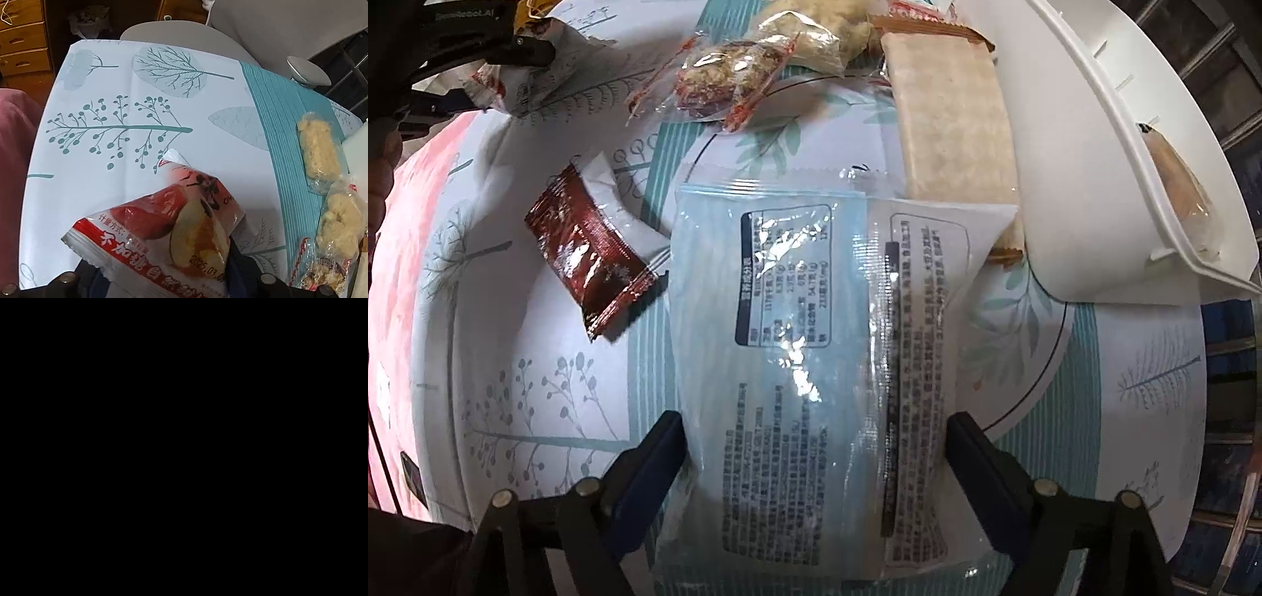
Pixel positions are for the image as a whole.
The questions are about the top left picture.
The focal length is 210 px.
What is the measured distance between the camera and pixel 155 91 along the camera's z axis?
0.21 m

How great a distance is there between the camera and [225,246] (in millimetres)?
95

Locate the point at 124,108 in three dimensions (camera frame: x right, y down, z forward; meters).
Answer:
(-0.055, -0.039, 0.189)

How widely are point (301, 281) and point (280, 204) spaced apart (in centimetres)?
8.1

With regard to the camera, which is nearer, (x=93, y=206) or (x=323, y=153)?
(x=93, y=206)

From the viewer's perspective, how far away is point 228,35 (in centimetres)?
73.4

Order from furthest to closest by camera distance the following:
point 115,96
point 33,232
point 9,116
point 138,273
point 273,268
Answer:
point 9,116 > point 115,96 > point 273,268 > point 33,232 > point 138,273

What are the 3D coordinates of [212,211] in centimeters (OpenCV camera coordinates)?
(1.5, 3.2, 10.5)

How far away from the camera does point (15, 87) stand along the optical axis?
91.2cm

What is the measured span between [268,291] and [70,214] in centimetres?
13.4

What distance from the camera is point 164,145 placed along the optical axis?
0.18 metres

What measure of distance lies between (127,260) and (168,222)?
0.083 ft

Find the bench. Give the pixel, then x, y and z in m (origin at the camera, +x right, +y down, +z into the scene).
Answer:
[105, 91], at (-0.076, -0.060, 0.194)

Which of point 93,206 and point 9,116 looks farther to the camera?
point 9,116

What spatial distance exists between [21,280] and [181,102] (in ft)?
0.70

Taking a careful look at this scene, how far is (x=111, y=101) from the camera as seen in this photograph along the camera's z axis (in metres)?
0.19

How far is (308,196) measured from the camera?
0.691 feet

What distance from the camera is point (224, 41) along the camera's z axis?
707mm
